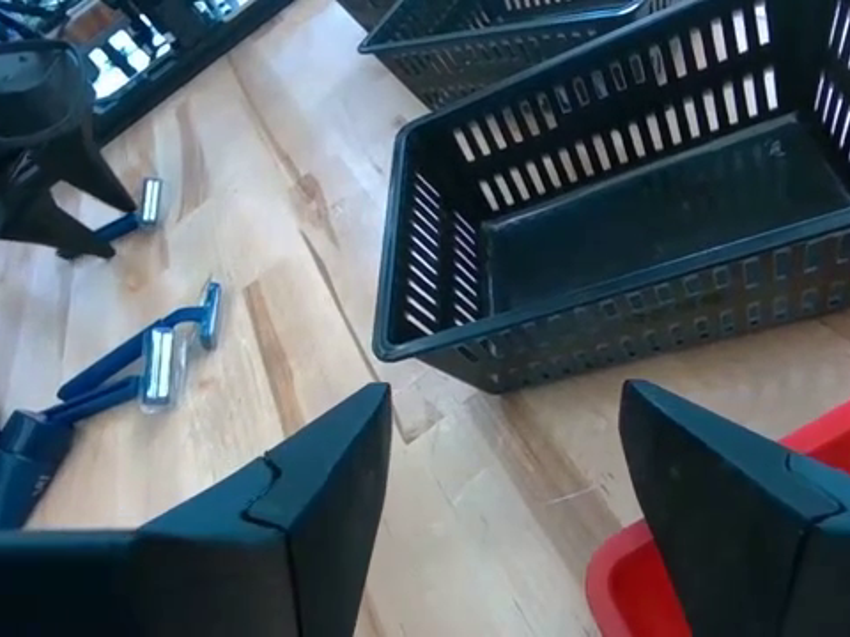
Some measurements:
Operator: Which way, and how far, should the hand shift sideways to be centered on the black basket at pixel column 677, row 211?
Robot: Right 7 cm
Operator: Checking: how far is the black basket at pixel column 677, row 211 from my camera right now?
Robot: 21 cm
Operator: Vertically, in the tool's frame, how far is it from the tool tip's line to the black basket at pixel column 677, row 211?
Robot: Up 2 cm
